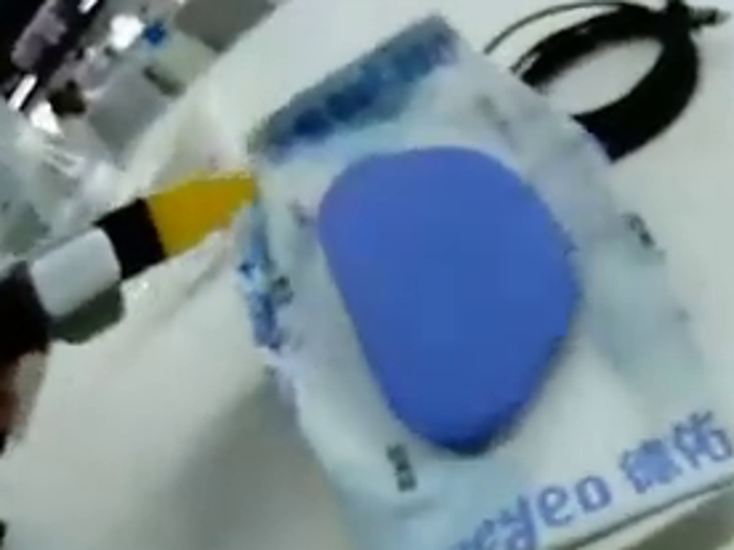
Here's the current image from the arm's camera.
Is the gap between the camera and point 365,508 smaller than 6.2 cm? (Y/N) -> N
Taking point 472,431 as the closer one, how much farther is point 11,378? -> Roughly 5.1 cm
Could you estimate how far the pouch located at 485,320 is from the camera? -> Roughly 15.4 cm
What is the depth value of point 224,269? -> Roughly 38.7 cm
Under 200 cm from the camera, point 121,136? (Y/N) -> N
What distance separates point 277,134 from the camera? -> Roughly 23.0 cm
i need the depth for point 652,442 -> Roughly 11.7 cm
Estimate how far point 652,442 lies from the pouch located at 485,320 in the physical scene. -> Roughly 5.7 cm
